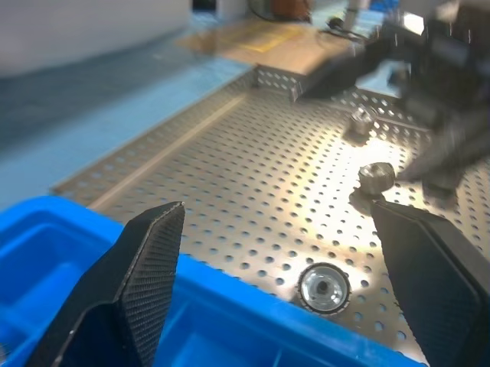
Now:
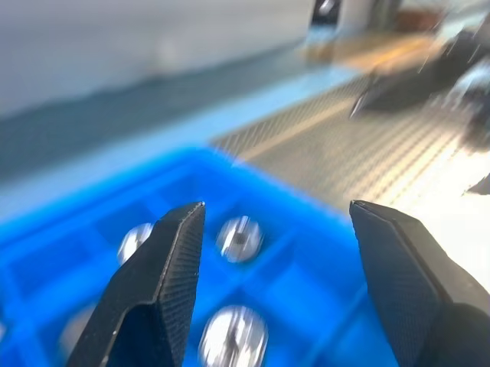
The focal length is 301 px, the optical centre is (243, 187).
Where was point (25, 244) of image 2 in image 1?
out of view
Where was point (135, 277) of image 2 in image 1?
on the gripper
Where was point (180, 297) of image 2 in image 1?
on the gripper
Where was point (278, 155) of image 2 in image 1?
[169, 172]
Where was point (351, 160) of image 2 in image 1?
[250, 168]
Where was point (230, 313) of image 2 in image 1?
out of view
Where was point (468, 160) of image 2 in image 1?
[354, 153]
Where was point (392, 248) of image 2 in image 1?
on the gripper
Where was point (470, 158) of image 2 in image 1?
[356, 150]
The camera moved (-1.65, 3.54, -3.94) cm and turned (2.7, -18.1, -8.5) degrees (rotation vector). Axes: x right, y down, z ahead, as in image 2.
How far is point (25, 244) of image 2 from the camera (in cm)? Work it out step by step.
Match in image 1: out of view, so can't triangulate
Depth by eye ~ 19.4 cm
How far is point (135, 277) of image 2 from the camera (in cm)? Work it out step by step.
Match in image 1: it moves with the camera, so can't triangulate
Depth by eye ~ 6.6 cm
